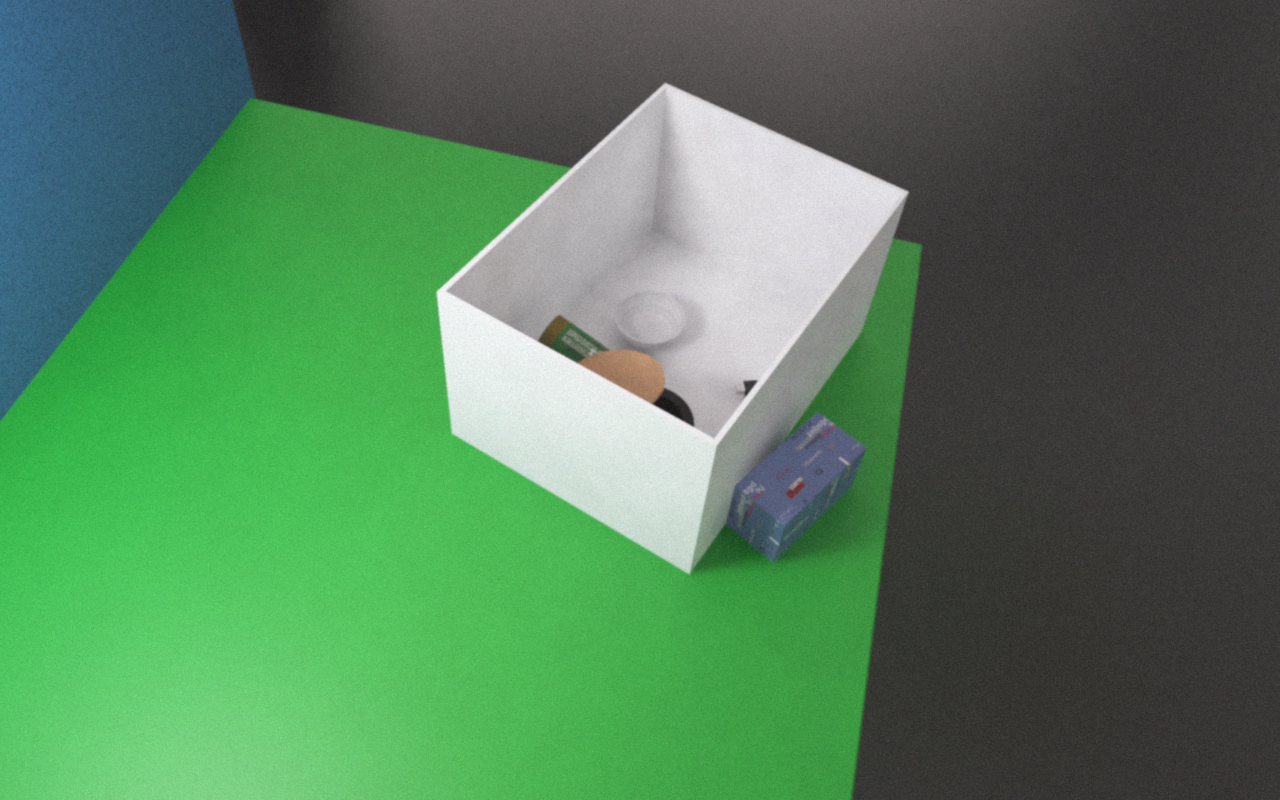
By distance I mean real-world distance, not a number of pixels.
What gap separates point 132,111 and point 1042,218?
6.300ft

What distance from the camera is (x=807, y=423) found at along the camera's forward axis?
1150 mm

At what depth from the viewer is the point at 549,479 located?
114.6 centimetres

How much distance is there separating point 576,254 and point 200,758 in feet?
2.076

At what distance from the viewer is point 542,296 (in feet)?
4.007

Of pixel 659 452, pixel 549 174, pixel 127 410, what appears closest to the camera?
pixel 659 452

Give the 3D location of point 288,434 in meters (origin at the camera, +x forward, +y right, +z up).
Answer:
(1.184, -0.374, -0.037)

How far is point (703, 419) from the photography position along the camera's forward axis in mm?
1231

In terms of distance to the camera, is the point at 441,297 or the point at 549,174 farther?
the point at 549,174

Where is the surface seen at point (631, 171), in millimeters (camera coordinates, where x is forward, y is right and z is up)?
(1270, -10, 261)

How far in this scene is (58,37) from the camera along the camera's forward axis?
1.119m

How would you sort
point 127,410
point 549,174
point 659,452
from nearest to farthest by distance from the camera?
point 659,452 < point 127,410 < point 549,174

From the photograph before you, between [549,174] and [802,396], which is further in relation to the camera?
[549,174]

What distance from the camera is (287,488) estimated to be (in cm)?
114.2

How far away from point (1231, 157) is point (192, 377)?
8.094ft

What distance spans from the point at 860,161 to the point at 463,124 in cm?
91.8

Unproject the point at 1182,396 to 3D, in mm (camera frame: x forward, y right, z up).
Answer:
(2191, 1068, 7)

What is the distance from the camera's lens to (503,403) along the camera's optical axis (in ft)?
3.592

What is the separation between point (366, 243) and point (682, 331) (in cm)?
40.6

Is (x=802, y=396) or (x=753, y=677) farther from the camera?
(x=802, y=396)

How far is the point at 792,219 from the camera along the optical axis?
1268 mm

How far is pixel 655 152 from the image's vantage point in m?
1.304

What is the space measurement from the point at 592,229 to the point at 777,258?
0.752 feet
